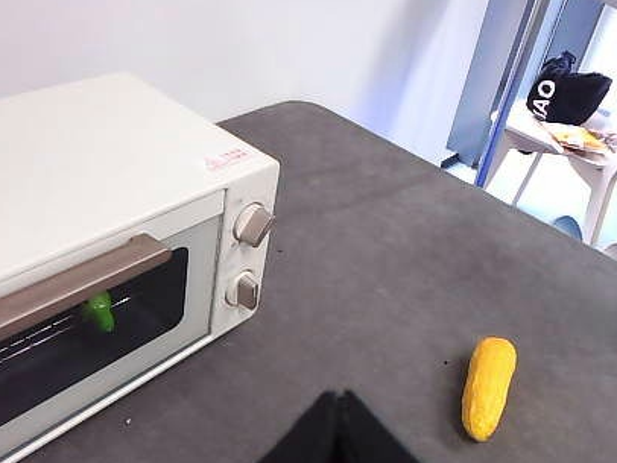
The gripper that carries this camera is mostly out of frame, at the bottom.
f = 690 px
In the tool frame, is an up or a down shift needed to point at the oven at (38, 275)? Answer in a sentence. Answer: In the gripper's frame, the vertical direction toward the oven at (38, 275) is down.
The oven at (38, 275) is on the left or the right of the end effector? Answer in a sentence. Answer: Measured against the claw, the oven at (38, 275) lies left.
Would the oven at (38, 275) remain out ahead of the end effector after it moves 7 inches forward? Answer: Yes.
